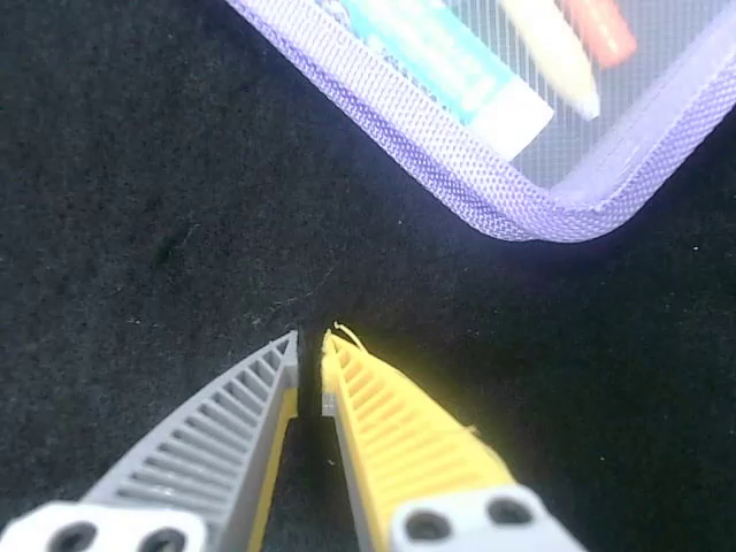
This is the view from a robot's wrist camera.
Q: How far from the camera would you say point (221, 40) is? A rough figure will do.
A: 14 cm
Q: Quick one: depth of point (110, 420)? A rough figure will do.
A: 13 cm
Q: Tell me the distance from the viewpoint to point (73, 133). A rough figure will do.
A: 14 cm
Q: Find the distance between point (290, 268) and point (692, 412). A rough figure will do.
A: 11 cm
